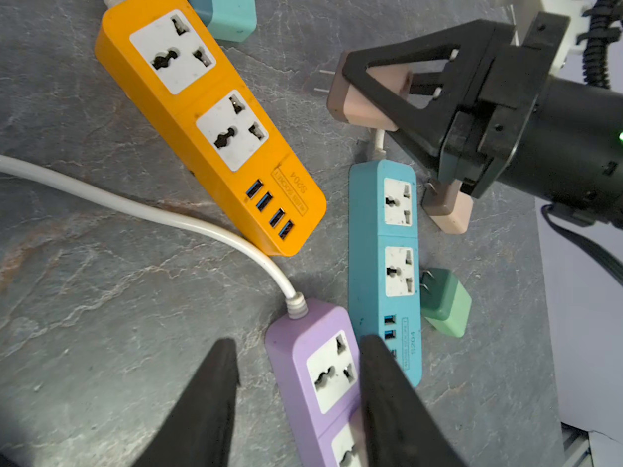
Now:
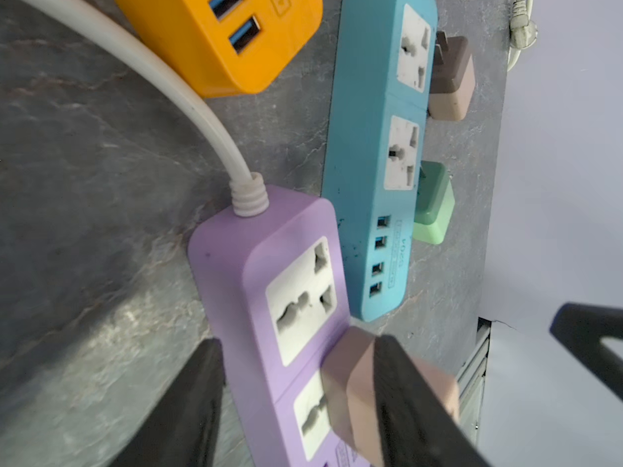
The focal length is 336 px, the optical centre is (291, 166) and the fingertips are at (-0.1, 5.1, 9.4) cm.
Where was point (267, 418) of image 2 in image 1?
[316, 453]
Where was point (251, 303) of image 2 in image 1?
[298, 370]
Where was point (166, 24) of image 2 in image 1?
[252, 230]
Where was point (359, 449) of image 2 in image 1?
out of view
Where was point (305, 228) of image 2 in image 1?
[329, 324]
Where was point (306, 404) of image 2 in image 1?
[341, 446]
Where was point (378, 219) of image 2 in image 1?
[385, 317]
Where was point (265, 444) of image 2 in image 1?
out of view
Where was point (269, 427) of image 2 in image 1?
[316, 456]
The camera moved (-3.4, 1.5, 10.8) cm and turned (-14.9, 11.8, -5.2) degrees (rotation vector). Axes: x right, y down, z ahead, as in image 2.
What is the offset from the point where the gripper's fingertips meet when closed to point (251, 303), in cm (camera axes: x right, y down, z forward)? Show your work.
Match in image 1: (298, 370)
Lens distortion: small, but non-square pixels can throw off triangulation
Depth by eye ≈ 10.5 cm
Right of the camera ≈ -1.3 cm
Down from the camera ≈ 4.0 cm
From the fingertips = (right, down, depth) − fingertips = (-1.3, 4.0, 10.5) − (-0.1, 5.1, 9.4) = (-1.2, -1.1, 1.1) cm
Would the fingertips close on that exact spot? maybe
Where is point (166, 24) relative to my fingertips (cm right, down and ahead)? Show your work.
Match in image 1: (252, 230)
Lens distortion: small, but non-square pixels can throw off triangulation
Depth by eye ≈ 8.9 cm
Right of the camera ≈ -3.3 cm
Down from the camera ≈ -3.5 cm
From the fingertips = (right, down, depth) − fingertips = (-3.3, -3.5, 8.9) − (-0.1, 5.1, 9.4) = (-3.2, -8.6, -0.5) cm
Would the fingertips close on that exact spot? no
